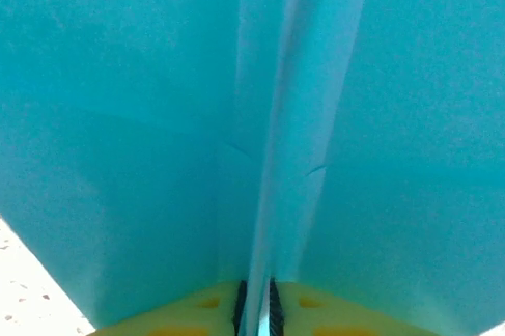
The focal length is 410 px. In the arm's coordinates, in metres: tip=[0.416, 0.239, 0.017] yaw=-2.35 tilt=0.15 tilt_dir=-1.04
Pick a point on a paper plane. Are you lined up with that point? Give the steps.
Paper plane: at (107, 52)
Spot straight below the gripper: (258, 301)
Offset right in the picture ~ -0.027 m
Offset up in the picture ~ 0.057 m
Picture right, in the arm's axes = (cos(yaw), sin(yaw)) = (cos(-2.35), sin(-2.35)) = (-0.703, -0.711)
Picture up, in the arm's axes = (-sin(yaw), cos(yaw)) = (0.711, -0.703)
Move = offset right * picture right + offset up * picture up = -0.027 * (-0.703, -0.711) + 0.057 * (0.711, -0.703) = (0.060, -0.021) m
Target = tip + move = (0.416, 0.239) + (0.060, -0.021) = (0.476, 0.218) m
Distance to move = sqrt(0.060**2 + (-0.021)**2) = 0.064 m
Lined up (within 0.02 m)? 0.064 >= 0.02, so no
